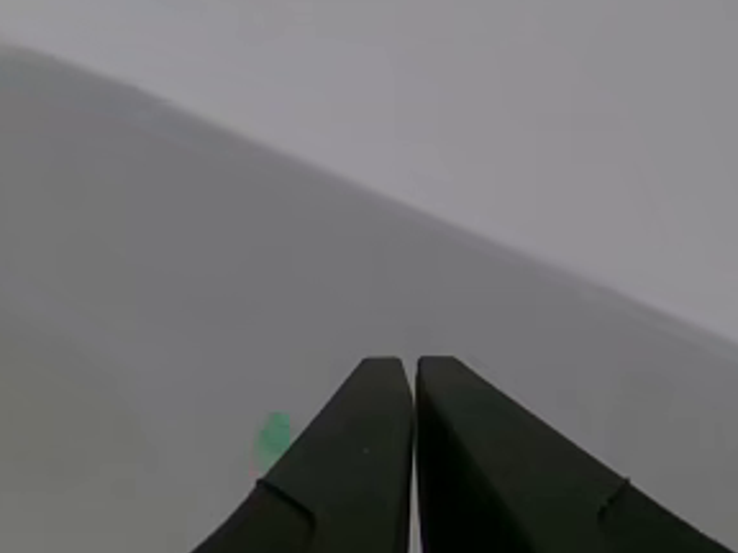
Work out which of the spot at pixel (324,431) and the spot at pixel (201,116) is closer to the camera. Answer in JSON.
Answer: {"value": "spot at pixel (324,431)"}
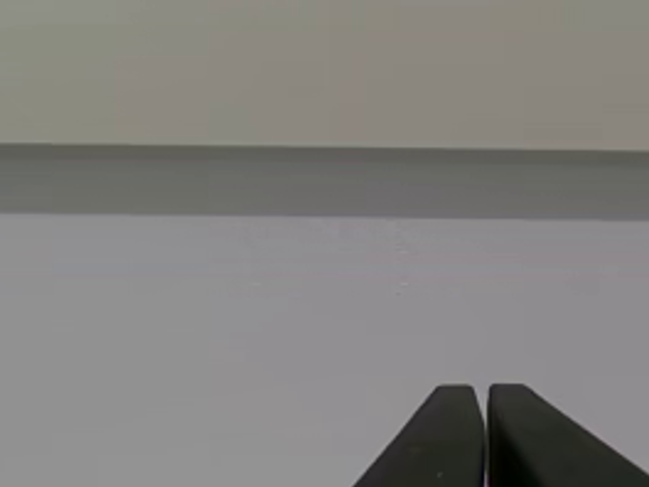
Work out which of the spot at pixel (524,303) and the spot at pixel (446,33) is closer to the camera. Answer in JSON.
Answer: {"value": "spot at pixel (446,33)"}
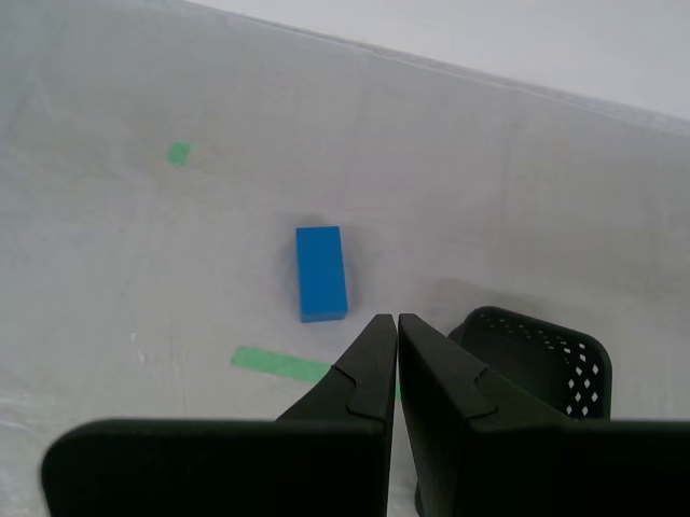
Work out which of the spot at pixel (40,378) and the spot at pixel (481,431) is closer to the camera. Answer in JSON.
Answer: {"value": "spot at pixel (481,431)"}
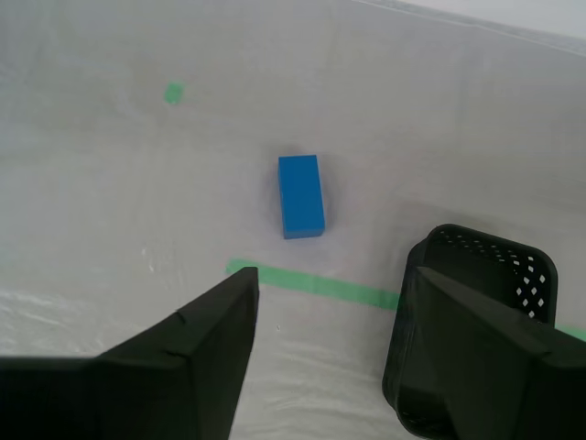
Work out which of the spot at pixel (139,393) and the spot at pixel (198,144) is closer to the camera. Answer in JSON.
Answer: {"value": "spot at pixel (139,393)"}
